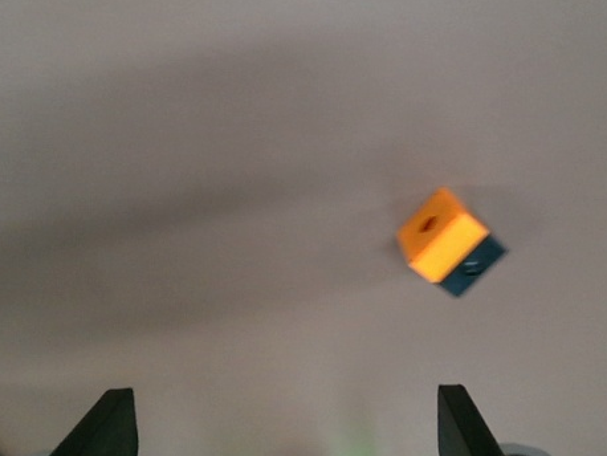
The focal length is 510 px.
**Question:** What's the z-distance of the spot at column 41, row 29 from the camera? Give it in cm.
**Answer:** 46.6

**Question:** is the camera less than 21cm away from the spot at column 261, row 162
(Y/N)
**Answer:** N

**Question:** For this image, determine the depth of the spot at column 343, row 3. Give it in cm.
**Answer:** 46.1

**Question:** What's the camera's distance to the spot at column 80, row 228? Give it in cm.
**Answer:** 55.0

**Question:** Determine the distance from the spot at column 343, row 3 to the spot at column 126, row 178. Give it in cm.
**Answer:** 27.6

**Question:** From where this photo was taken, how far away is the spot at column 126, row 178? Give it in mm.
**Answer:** 528

